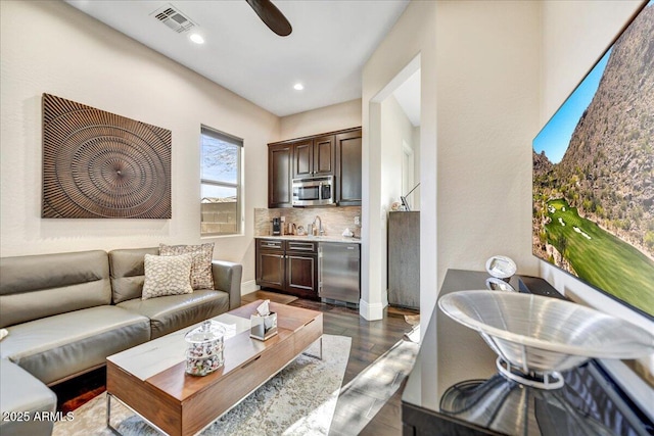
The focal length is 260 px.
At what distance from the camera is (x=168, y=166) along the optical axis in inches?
120

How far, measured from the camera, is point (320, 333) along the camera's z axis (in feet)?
7.28

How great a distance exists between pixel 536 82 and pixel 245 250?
3.96m

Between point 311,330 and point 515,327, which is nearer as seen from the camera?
point 515,327

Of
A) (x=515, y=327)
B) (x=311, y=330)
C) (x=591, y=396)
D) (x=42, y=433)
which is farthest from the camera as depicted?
(x=311, y=330)

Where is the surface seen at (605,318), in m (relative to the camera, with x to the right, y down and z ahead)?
(0.68, 0.25, 0.63)

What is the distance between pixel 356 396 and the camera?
175 centimetres

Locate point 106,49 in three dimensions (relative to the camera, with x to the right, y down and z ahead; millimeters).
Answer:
(-2206, -1689, 2562)

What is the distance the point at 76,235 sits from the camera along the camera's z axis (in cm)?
236

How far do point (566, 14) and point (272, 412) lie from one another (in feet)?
9.05

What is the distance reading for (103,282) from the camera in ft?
7.64

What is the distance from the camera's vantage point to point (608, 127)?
0.80 meters

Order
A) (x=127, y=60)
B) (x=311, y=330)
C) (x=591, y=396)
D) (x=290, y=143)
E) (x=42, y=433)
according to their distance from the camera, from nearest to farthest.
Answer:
(x=591, y=396) < (x=42, y=433) < (x=311, y=330) < (x=127, y=60) < (x=290, y=143)

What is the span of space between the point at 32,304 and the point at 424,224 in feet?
10.0

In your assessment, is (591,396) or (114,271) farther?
(114,271)

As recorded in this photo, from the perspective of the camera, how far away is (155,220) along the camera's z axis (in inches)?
116

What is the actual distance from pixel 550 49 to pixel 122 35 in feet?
12.3

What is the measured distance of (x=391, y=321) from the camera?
3047 millimetres

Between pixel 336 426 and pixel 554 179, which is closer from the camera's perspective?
pixel 554 179

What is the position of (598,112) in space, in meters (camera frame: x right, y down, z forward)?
(0.91, -0.35, 0.85)

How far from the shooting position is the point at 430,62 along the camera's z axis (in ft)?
6.64

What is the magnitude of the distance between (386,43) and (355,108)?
142 centimetres

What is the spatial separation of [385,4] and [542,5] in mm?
1210
